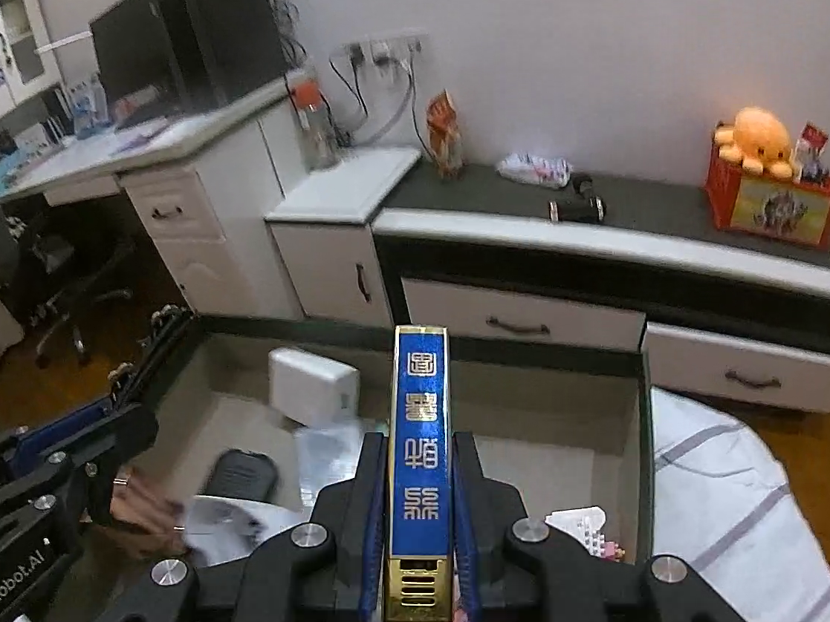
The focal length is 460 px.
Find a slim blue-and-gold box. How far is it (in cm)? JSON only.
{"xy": [421, 464], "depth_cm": 10.3}
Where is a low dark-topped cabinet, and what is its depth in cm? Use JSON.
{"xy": [646, 211], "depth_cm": 93.5}
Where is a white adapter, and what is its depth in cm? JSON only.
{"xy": [313, 386], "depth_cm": 25.3}
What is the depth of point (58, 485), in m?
0.101
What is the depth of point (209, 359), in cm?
30.0
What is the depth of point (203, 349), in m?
0.294
